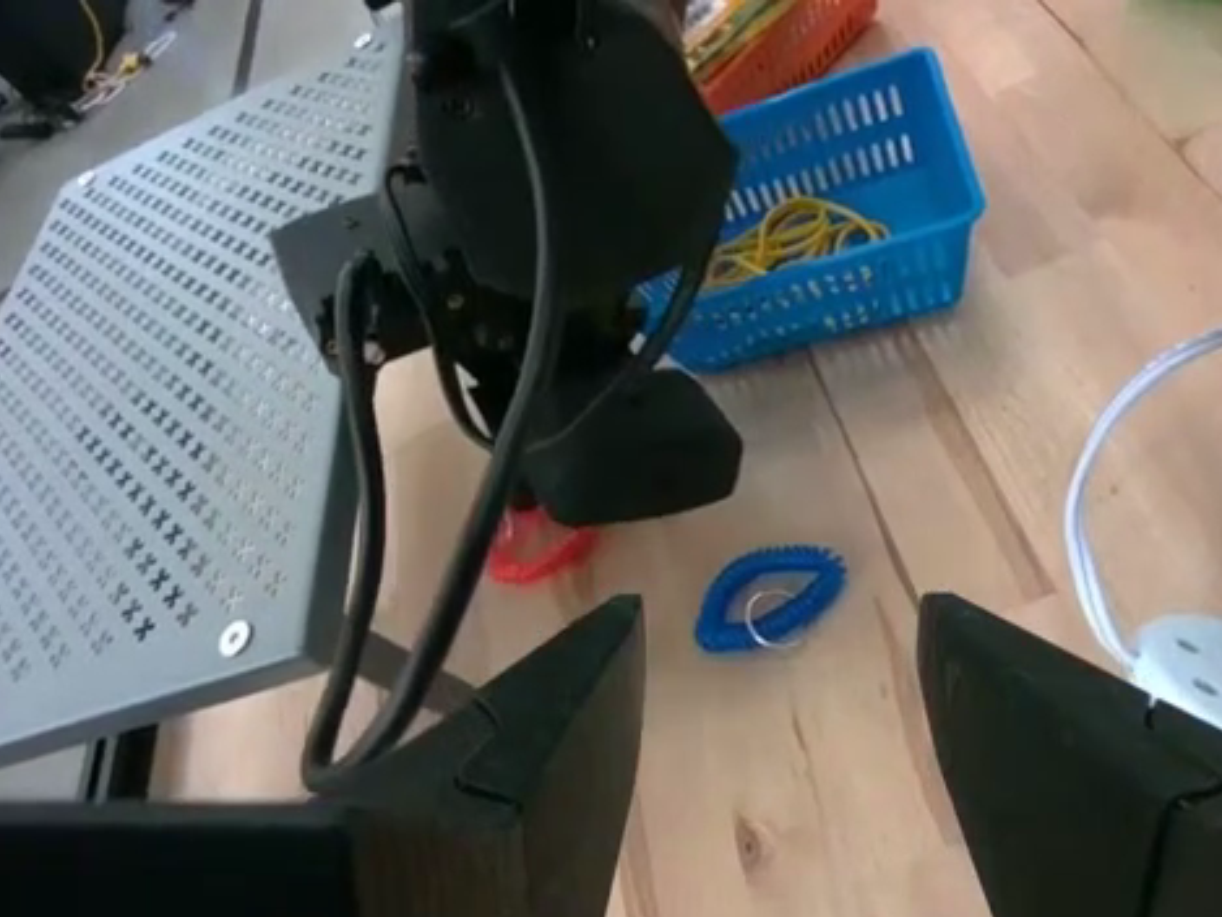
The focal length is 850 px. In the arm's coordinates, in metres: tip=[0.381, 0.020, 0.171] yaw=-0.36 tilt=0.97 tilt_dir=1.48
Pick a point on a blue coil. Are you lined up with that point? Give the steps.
Blue coil: at (723, 634)
Going straight down, the gripper lands at: (972, 846)
Error right in the picture ≈ -0.077 m
Error up in the picture ≈ 0.077 m
Picture right, in the arm's axes = (cos(yaw), sin(yaw)) = (cos(-0.36), sin(-0.36)) = (0.936, -0.352)
Picture up, in the arm's axes = (-sin(yaw), cos(yaw)) = (0.352, 0.936)
Move = error right × picture right + error up × picture up = -0.077 × (0.936, -0.352) + 0.077 × (0.352, 0.936) = (-0.045, 0.099) m
Target = tip + move = (0.381, 0.020) + (-0.045, 0.099) = (0.336, 0.119) m
Length of the move = √((-0.045)² + 0.099²) = 0.109 m
Lined up (within 0.02 m)? 0.109 ≥ 0.02, so no
